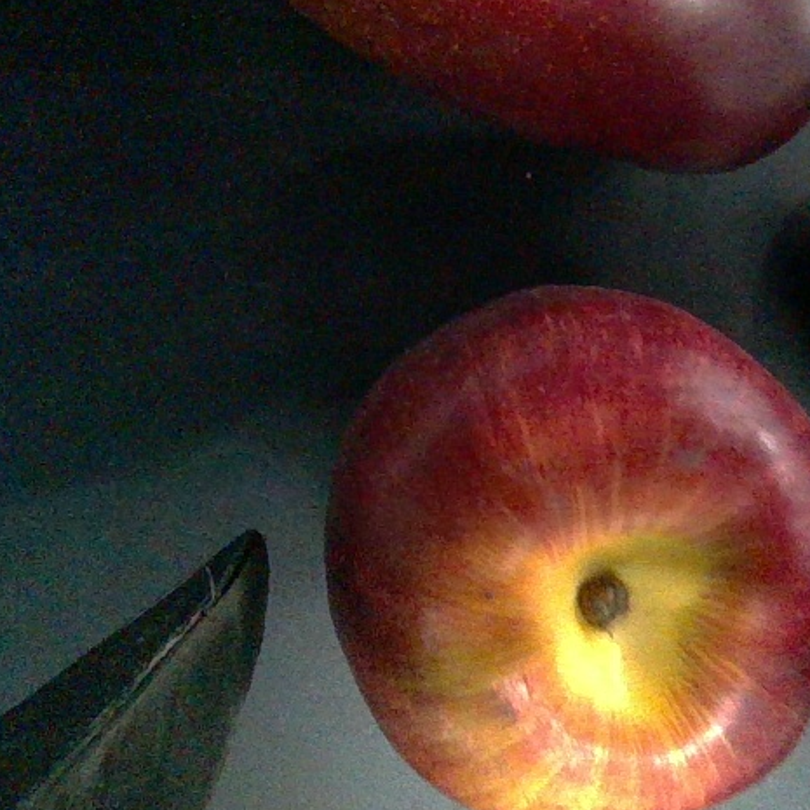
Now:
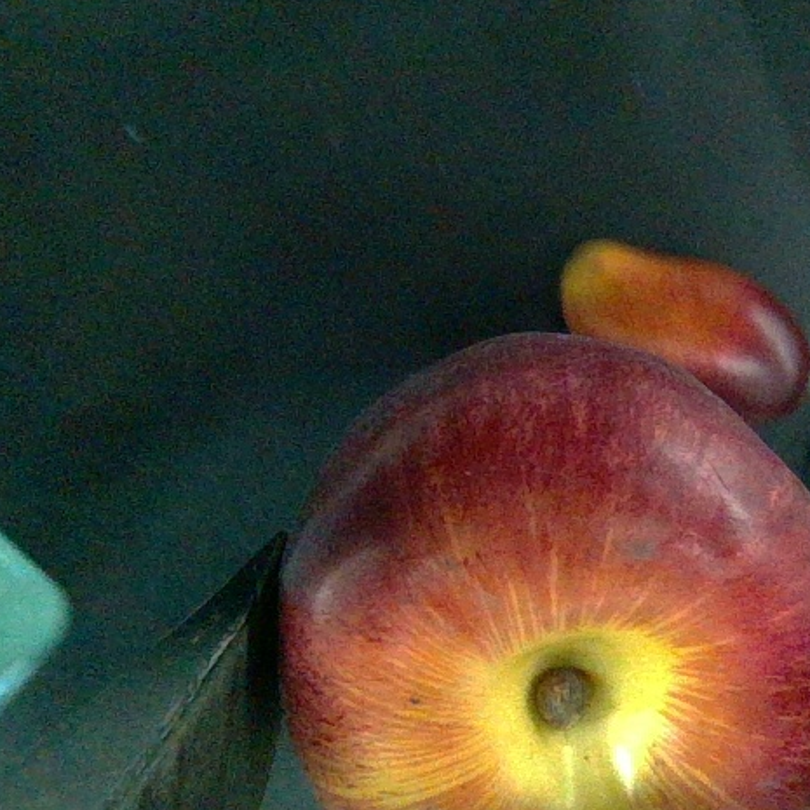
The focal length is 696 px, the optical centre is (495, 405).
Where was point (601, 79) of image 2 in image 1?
out of view
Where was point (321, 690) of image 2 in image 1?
moved
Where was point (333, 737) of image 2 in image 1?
moved
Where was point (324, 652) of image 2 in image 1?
moved
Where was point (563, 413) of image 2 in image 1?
moved
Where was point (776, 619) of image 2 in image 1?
moved
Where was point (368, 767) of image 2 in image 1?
moved
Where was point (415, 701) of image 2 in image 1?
moved
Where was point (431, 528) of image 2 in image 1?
moved
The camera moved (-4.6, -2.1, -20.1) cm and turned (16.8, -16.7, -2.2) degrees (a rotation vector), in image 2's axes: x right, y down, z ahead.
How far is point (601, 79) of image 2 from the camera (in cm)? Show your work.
Same point in image 1: out of view, so can't triangulate
Estimated depth ≈ 43.0 cm
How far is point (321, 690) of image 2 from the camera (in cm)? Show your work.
Same point in image 1: it moved, so can't triangulate
Estimated depth ≈ 7.5 cm
